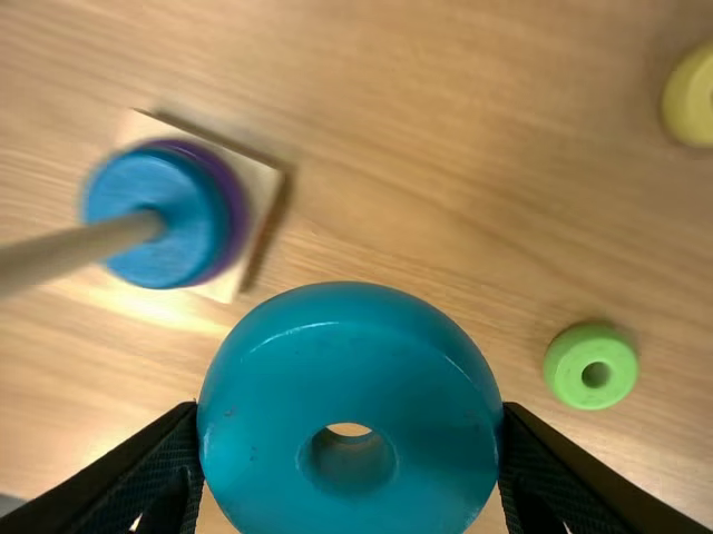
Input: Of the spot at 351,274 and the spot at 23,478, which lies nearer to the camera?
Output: spot at 351,274
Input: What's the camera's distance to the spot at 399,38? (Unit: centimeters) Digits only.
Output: 22.6
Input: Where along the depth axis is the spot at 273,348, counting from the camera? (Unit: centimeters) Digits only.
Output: 7.5
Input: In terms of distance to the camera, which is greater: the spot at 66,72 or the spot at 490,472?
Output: spot at 66,72
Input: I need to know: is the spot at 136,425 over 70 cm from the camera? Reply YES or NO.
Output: NO.
